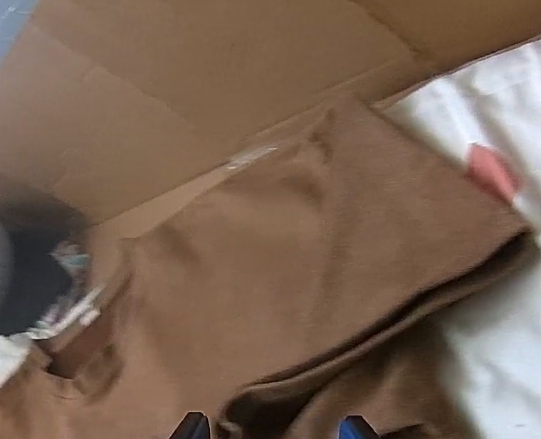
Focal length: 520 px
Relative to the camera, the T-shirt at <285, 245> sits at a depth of 31.6 centimetres.
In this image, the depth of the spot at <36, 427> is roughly 42.6 centimetres.
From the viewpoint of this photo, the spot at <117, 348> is 41.5 centimetres away.
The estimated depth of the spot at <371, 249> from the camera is 25.6 centimetres.
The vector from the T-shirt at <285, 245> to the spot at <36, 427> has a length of 30.7 centimetres.
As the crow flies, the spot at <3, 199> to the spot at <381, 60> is 52.6 centimetres.
